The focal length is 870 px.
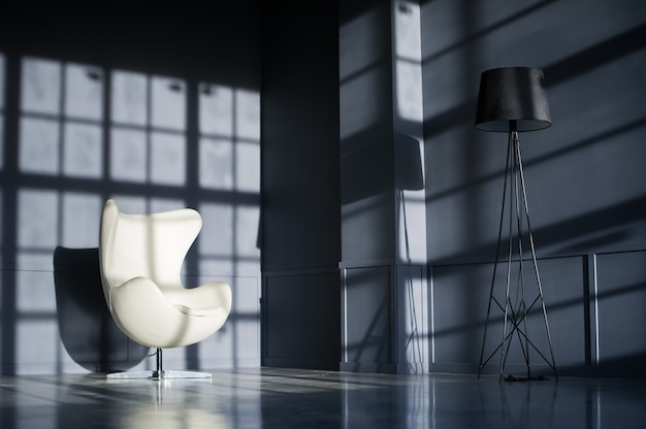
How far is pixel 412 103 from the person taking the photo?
19.2 feet

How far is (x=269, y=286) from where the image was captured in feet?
22.6

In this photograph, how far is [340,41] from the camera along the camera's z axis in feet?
20.2

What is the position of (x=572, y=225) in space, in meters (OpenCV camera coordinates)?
(1.42, 0.06, 4.97)

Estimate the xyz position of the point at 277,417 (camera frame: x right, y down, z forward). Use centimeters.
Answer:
(-15, 68, 294)

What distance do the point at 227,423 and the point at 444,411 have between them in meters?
0.78

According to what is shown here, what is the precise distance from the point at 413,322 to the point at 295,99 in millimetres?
2127

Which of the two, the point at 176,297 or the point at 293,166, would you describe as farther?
the point at 293,166

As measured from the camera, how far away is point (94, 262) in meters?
6.11

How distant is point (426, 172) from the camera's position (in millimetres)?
5844

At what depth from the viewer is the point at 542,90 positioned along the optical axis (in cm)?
481

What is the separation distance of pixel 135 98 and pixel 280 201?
136 cm

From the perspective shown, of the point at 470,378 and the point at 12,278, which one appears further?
the point at 12,278

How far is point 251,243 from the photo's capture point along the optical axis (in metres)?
6.93

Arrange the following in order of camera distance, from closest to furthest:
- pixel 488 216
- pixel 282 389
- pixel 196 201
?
pixel 282 389 → pixel 488 216 → pixel 196 201

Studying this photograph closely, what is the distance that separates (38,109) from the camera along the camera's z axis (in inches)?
239

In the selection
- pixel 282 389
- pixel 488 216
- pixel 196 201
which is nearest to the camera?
pixel 282 389

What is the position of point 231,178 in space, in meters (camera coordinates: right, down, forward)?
(-0.72, -0.28, 6.88)

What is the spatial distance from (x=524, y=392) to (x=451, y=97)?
7.85ft

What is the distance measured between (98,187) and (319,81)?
181 centimetres

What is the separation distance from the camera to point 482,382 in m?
4.66

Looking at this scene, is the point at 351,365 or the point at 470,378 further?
the point at 351,365

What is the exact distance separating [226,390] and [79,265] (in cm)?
222
